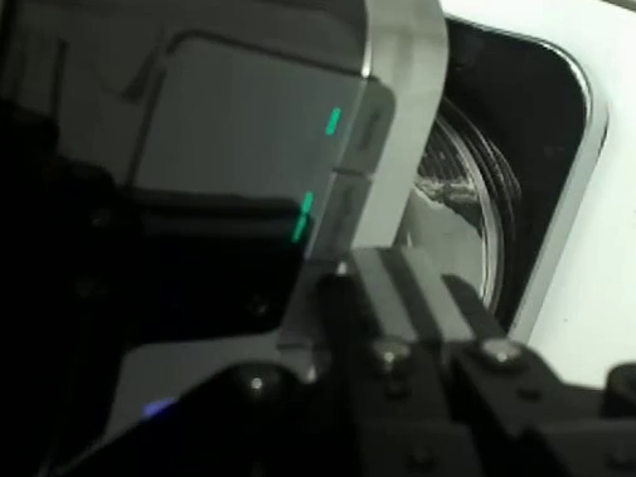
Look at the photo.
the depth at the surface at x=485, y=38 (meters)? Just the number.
0.379
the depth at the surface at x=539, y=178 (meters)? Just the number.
0.371
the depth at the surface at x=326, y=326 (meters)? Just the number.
0.157
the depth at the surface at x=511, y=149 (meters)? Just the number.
0.375
